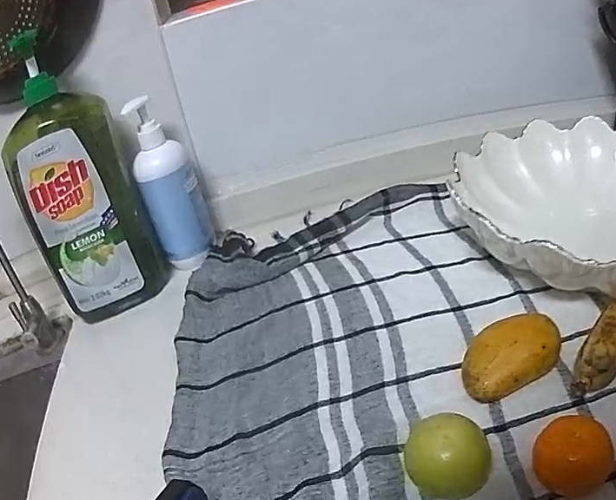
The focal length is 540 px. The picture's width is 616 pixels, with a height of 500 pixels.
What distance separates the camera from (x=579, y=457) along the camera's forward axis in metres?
0.231

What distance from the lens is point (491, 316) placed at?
38.8 centimetres

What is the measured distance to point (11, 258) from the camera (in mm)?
595

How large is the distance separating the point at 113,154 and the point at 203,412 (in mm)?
260

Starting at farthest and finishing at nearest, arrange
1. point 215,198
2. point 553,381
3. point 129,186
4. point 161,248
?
point 215,198, point 161,248, point 129,186, point 553,381

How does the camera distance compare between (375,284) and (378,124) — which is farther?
(378,124)

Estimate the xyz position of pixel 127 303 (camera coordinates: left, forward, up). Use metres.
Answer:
(0.189, 0.532, -0.049)

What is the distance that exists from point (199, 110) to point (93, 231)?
174mm

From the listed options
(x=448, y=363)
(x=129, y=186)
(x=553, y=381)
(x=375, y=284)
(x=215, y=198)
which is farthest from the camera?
(x=215, y=198)

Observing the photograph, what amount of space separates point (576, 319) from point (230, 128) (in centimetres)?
40.7

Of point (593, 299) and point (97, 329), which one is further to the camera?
point (97, 329)

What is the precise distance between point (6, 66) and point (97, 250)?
0.221m

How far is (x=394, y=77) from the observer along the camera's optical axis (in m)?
0.576

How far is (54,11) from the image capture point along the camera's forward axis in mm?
450

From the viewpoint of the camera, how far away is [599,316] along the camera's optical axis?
1.176 feet

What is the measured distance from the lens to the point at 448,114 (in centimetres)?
60.5

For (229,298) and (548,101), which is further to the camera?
(548,101)

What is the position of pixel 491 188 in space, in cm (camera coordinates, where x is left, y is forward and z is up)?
(-17.6, 50.0, 6.3)

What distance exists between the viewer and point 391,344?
0.391 metres

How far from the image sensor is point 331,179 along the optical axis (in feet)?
1.998

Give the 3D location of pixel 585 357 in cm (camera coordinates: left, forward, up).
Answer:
(-17.2, 29.8, -6.5)

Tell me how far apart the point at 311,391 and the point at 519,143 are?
34.3 centimetres

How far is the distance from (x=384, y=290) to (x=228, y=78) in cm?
28.7
